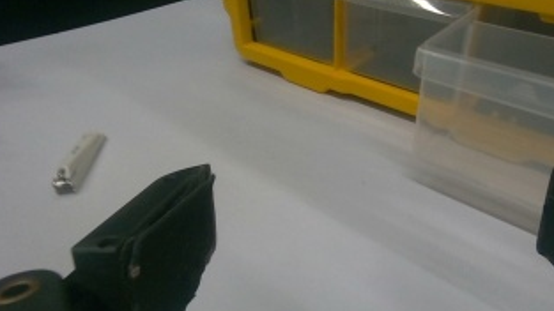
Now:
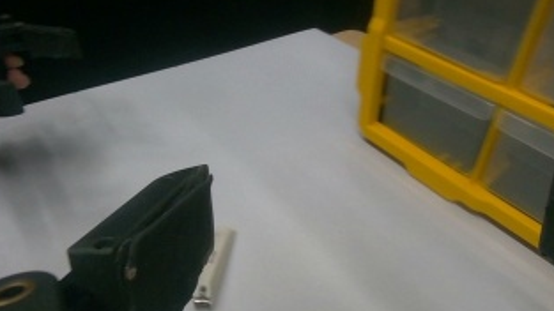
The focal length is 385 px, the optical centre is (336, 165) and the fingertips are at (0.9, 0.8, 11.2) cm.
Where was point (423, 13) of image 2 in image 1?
out of view
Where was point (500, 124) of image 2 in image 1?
out of view
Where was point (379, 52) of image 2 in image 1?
out of view
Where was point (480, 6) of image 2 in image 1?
out of view
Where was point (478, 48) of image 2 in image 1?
out of view
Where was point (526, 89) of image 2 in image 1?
out of view
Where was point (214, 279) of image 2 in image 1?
[76, 164]
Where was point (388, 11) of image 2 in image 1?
out of view
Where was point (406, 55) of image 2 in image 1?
out of view
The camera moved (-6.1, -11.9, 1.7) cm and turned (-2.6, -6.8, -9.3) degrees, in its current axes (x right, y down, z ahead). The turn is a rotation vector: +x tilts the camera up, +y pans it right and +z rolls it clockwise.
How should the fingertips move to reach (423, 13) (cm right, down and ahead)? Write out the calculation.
In image 1: out of view, so can't triangulate
Depth ~ 31.3 cm
Right of the camera = (x - centre x) * depth / focal length = (423 - 336) * 31.3 / 385 = 7.1 cm
Down from the camera = (y - centre y) * depth / focal length = (13 - 165) * 31.3 / 385 = -12.4 cm
Offset = (right, down, depth) - fingertips = (7.1, -12.4, 31.3) - (0.9, 0.8, 11.2) = (6.2, -13.2, 20.1) cm
Is that point where the fingertips would close? no
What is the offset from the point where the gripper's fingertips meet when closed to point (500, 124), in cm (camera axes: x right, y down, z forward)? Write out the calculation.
In image 1: out of view, so can't triangulate
Depth ~ 29.2 cm
Right of the camera = (x - centre x) * depth / focal length = (500 - 336) * 29.2 / 385 = 12.4 cm
Down from the camera = (y - centre y) * depth / focal length = (124 - 165) * 29.2 / 385 = -3.1 cm
Offset = (right, down, depth) - fingertips = (12.4, -3.1, 29.2) - (0.9, 0.8, 11.2) = (11.5, -3.9, 18.0) cm
Is that point where the fingertips would close? no
